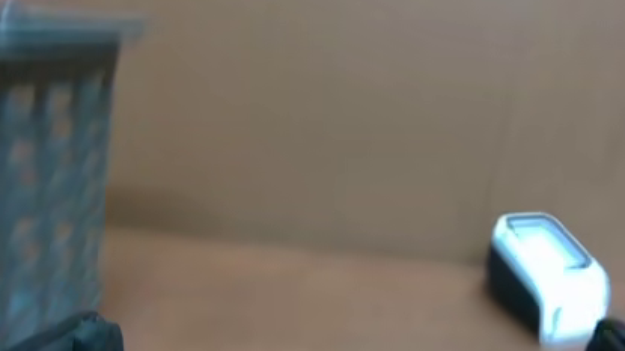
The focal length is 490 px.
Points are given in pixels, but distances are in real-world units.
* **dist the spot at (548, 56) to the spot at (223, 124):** 412 mm
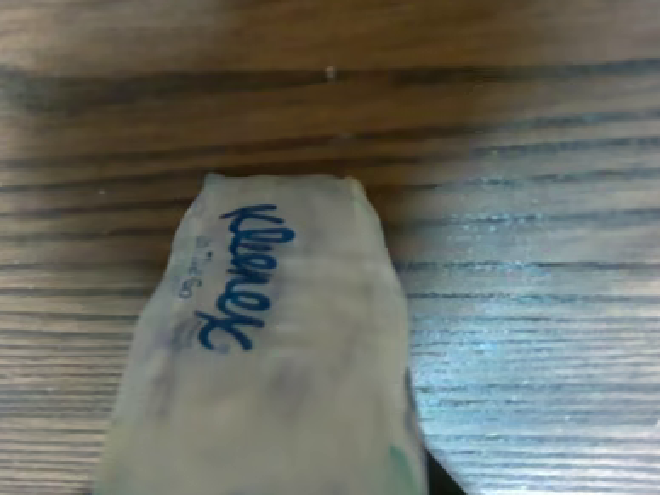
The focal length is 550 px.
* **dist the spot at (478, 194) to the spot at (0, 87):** 67 mm
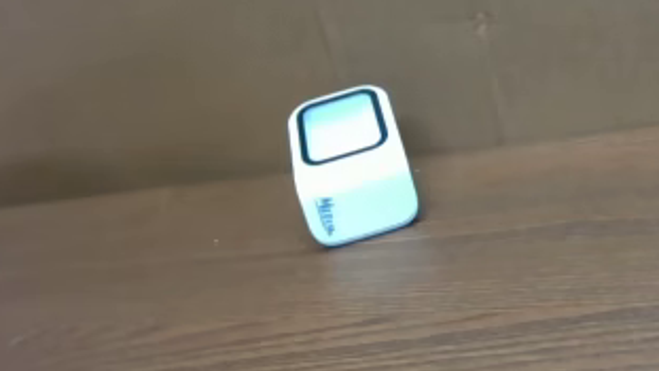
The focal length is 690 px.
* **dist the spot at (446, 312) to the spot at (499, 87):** 265 mm
